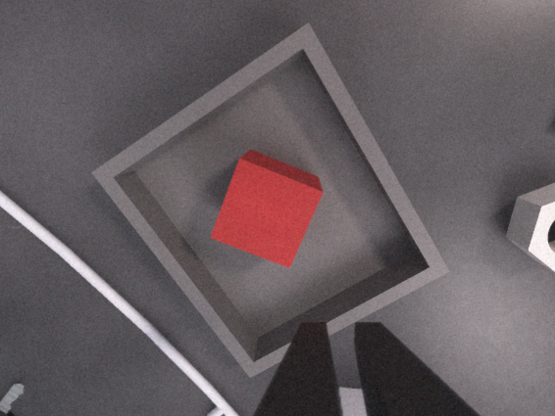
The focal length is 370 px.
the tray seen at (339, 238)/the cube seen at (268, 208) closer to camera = the cube
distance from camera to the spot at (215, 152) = 188 millimetres
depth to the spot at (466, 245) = 196 millimetres
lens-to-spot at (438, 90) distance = 177 millimetres
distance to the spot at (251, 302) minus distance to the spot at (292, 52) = 55 millimetres
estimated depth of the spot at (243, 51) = 177 millimetres
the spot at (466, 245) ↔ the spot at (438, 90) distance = 84 millimetres
